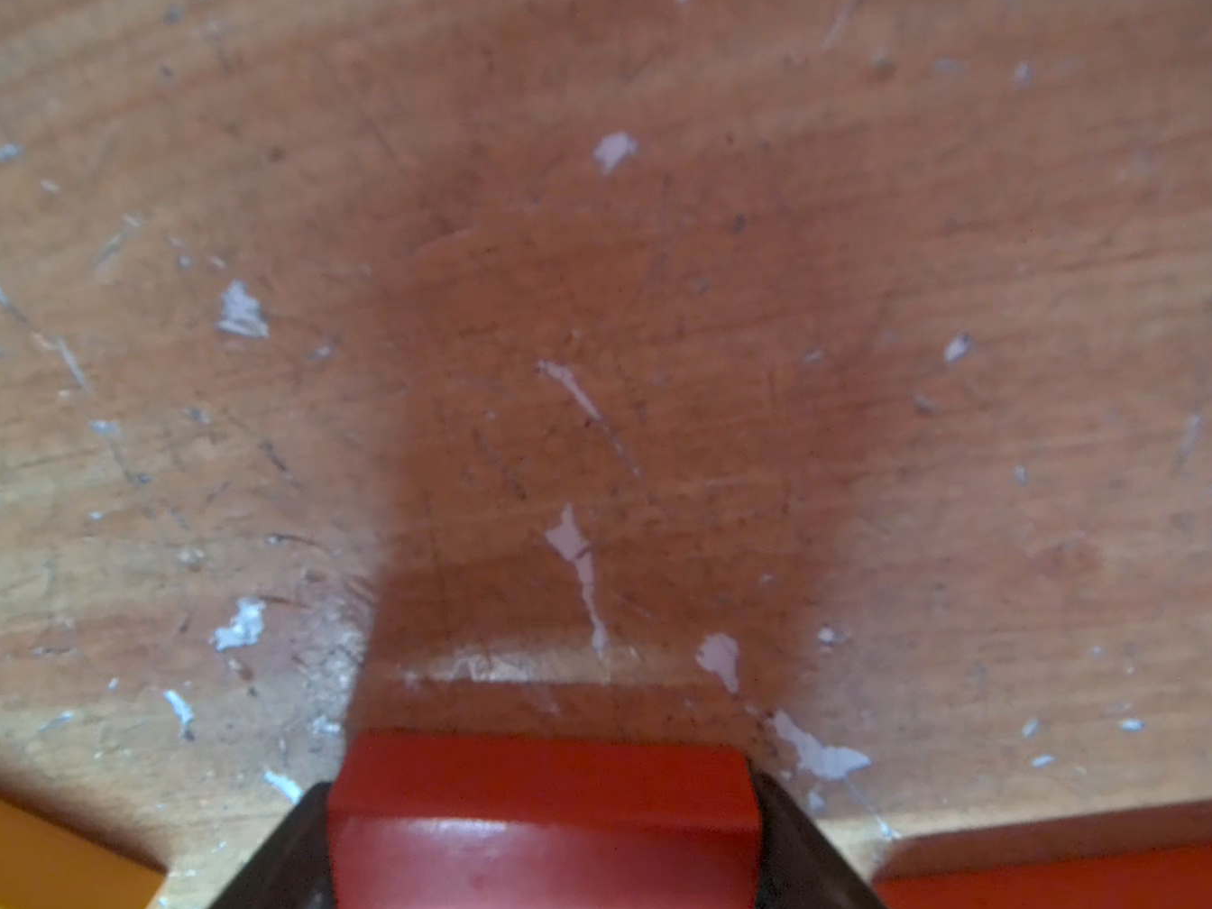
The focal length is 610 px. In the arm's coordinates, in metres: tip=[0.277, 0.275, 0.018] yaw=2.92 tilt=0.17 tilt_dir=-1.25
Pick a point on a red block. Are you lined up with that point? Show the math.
Red block: at (515, 853)
Spot straight below the gripper: (546, 814)
Gap right in the image ≈ -0.003 m
Gap up in the image ≈ 0.004 m
Image right, in the arm's axes = (cos(yaw), sin(yaw)) = (cos(2.92), sin(2.92)) = (-0.976, 0.220)
Image up, in the arm's axes = (-sin(yaw), cos(yaw)) = (-0.220, -0.976)
Move = gap right · image right + gap up · image up = -0.003 · (-0.976, 0.220) + 0.004 · (-0.220, -0.976) = (0.002, -0.005) m
New position = tip + move = (0.277, 0.275) + (0.002, -0.005) = (0.279, 0.270) m
Distance to move = √(0.002² + (-0.005)²) = 0.005 m
Lined up (within 0.02 m)? 0.005 < 0.02, so yes
